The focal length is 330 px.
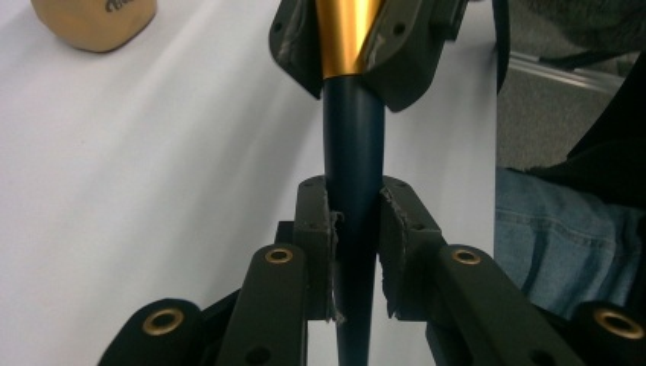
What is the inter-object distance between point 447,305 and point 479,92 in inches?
9.80

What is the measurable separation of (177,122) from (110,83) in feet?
0.22

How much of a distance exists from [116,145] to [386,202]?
20.9cm

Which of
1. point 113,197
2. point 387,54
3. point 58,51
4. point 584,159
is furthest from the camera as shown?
point 584,159

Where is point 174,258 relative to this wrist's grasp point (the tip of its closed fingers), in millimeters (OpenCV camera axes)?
(-95, 36, 75)

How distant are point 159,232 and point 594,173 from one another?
44.6 cm

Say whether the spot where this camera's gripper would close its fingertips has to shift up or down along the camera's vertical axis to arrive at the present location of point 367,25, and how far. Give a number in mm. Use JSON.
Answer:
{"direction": "up", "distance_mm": 47}

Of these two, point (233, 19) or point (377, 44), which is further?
point (233, 19)

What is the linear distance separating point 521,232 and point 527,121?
3.447 feet

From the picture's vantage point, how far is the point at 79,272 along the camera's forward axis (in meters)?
0.18

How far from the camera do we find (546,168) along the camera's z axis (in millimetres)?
445

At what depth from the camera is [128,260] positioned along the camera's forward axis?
187 mm

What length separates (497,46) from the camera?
29.0 cm

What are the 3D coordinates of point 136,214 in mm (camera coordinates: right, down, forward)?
(-113, 19, 199)

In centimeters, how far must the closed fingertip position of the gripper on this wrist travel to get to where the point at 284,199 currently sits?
10.4

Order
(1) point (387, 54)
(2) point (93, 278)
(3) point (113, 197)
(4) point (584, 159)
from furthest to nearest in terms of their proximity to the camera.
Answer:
(4) point (584, 159) > (3) point (113, 197) > (2) point (93, 278) > (1) point (387, 54)

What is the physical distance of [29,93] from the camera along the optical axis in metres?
0.24

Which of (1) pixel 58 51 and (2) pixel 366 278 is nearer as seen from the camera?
(2) pixel 366 278

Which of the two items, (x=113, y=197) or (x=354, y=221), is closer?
(x=354, y=221)

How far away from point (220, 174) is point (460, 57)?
0.22m

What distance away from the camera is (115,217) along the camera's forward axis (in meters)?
0.20

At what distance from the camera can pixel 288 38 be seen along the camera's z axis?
9.4 centimetres

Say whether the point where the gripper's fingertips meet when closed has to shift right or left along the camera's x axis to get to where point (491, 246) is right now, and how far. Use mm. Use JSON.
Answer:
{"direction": "right", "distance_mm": 96}

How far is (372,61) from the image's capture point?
0.253ft

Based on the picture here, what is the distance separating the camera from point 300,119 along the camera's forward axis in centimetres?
24.1

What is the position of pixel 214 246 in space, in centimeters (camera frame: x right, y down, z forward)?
(-6.4, 3.7, 19.4)

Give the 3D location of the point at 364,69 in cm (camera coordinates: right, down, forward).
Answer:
(1.0, -2.8, 8.1)
